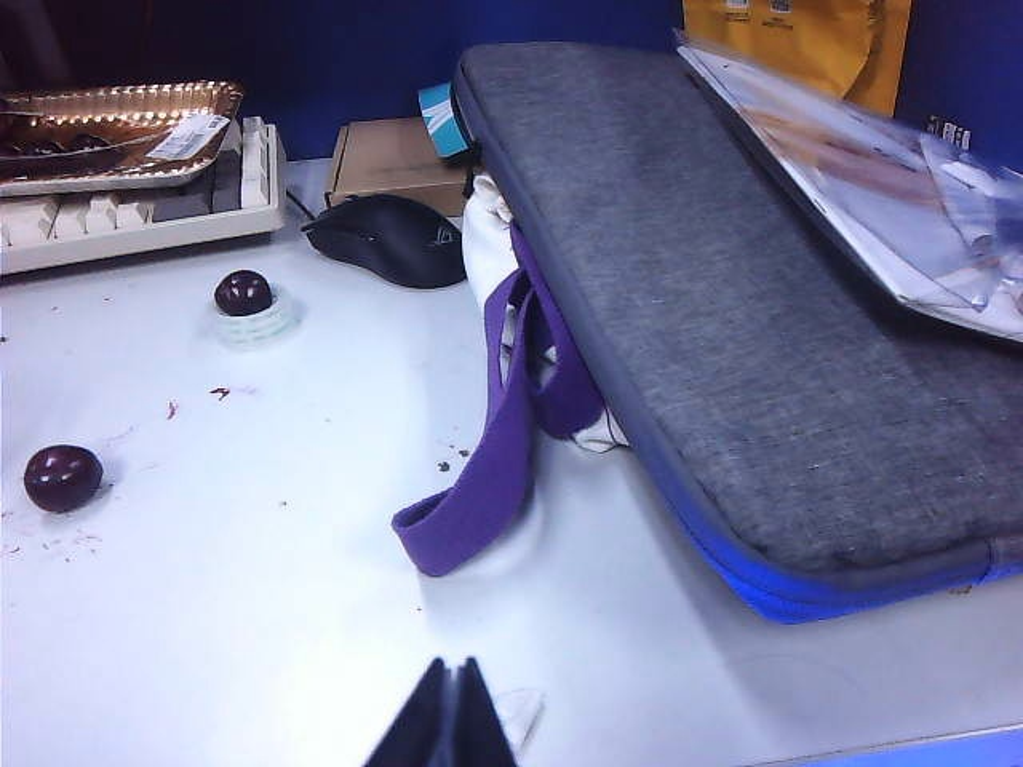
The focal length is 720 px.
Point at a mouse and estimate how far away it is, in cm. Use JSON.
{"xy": [387, 240], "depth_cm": 46.3}
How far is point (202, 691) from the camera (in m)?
0.242
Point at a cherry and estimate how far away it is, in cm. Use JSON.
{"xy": [63, 476], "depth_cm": 30.7}
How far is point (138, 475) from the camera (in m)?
0.332
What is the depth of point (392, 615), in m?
0.262
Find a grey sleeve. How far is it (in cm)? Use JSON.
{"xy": [720, 288], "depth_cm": 29.7}
